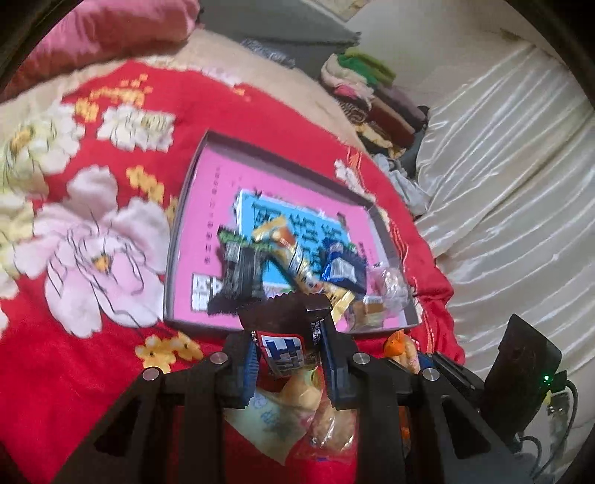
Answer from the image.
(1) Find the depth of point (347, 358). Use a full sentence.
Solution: From where the picture was taken, point (347, 358) is about 7.8 cm away.
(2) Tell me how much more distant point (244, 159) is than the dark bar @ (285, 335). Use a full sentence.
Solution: The front-to-back separation from the dark bar @ (285, 335) back to point (244, 159) is 18.2 cm.
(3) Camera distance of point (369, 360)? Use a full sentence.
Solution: Relative to the camera, point (369, 360) sits at a depth of 7.5 cm.
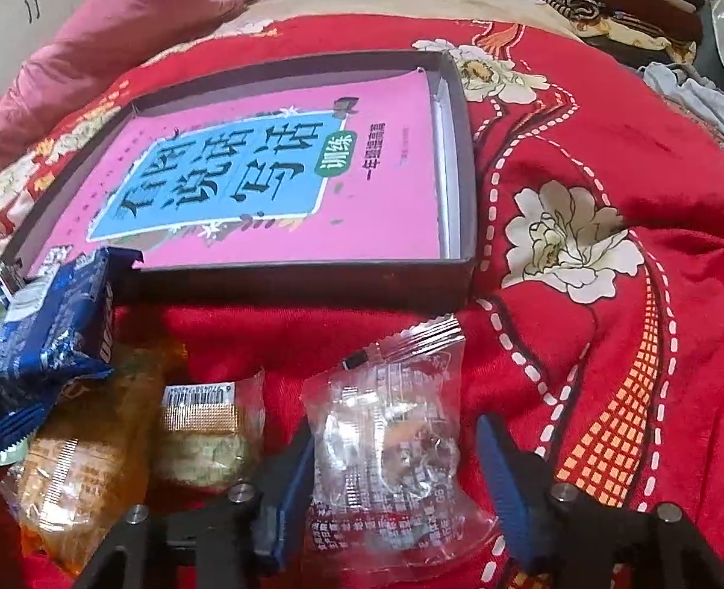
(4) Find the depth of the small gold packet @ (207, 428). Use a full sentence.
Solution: From where the picture was taken, the small gold packet @ (207, 428) is about 10.3 cm away.
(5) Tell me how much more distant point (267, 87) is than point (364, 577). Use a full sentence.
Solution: The front-to-back separation from point (364, 577) back to point (267, 87) is 19.0 cm.
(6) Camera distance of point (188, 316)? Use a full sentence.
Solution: Relative to the camera, point (188, 316) sits at a depth of 13.2 cm.
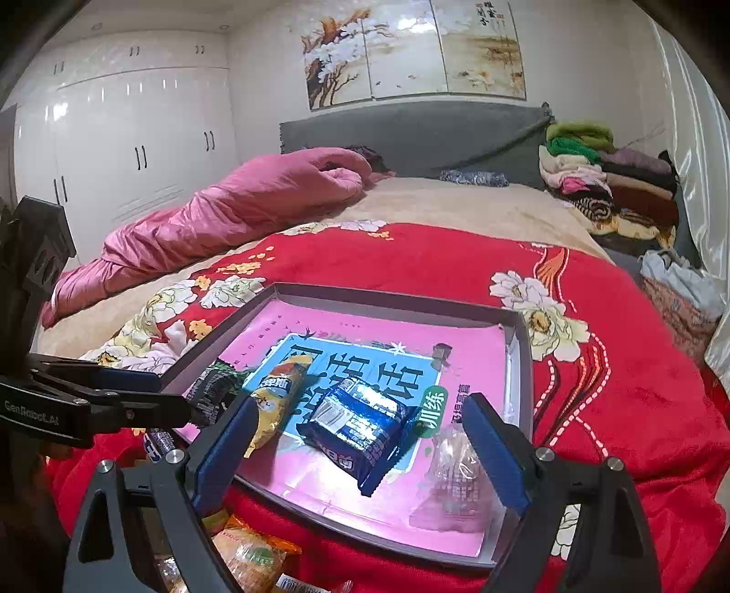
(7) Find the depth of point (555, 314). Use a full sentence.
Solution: From where the picture was taken, point (555, 314) is about 26.8 cm away.
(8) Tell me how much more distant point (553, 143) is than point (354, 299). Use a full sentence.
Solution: The front-to-back separation from point (354, 299) back to point (553, 143) is 76.2 cm.
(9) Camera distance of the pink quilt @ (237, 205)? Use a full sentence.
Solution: Relative to the camera, the pink quilt @ (237, 205) sits at a depth of 68.3 cm.
